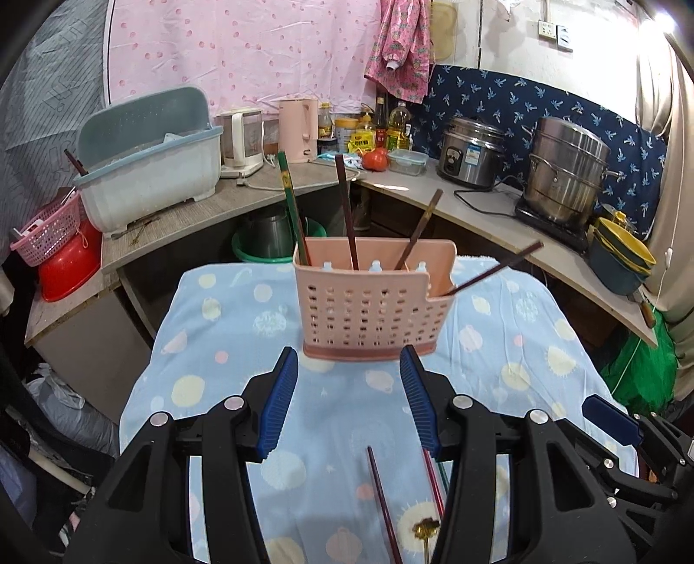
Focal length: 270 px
Question: I need the maroon chopstick located at (372, 461) at the blue patterned cloth located at (507, 102). Do I move it left or right in the picture?
Answer: Right.

Question: Does moving the maroon chopstick located at (372, 461) to where the blue patterned cloth located at (507, 102) is mean moving it farther from the camera or closer to the camera?
Answer: Farther.

Question: To bring the maroon chopstick located at (372, 461) to the thin dark chopstick located at (512, 261), is the motion to the right or to the left in the image?
Answer: Right.

Question: If the dish rack located at (362, 314) had to go to where the maroon chopstick located at (372, 461) is, what would the move be in the camera's left/right, up/down and forward/back directions?
Answer: 1 cm right; 16 cm down; 6 cm back.

